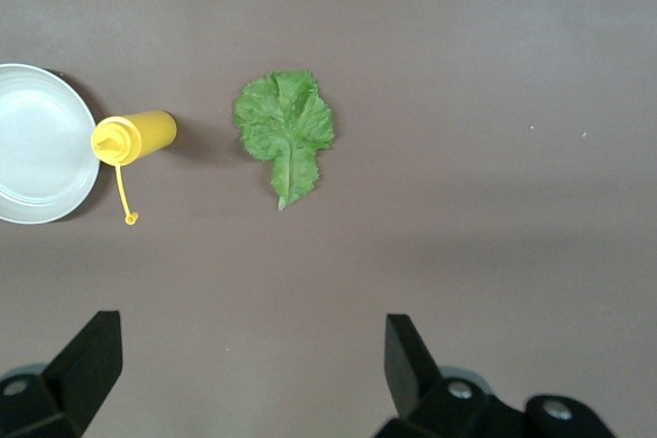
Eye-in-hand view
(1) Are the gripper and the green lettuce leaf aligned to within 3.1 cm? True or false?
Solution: False
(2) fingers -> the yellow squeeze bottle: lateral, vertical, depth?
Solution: Left by 13.9 cm; up by 4.8 cm; forward by 26.2 cm
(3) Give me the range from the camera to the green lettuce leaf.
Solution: 54.2 cm
